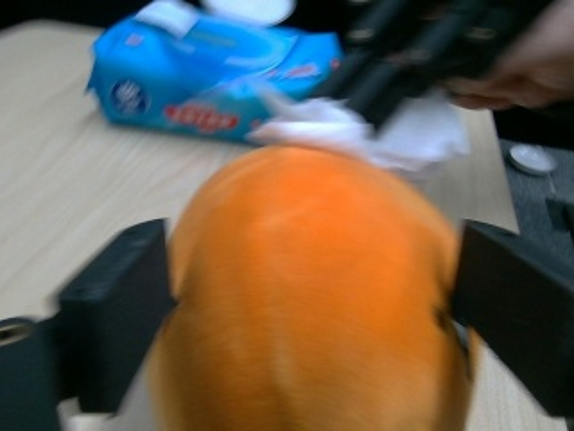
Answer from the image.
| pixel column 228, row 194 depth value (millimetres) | 109 |
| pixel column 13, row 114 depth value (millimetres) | 344 |
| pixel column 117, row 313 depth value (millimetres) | 68 |
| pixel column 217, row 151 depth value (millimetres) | 317 |
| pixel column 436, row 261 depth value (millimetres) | 104 |
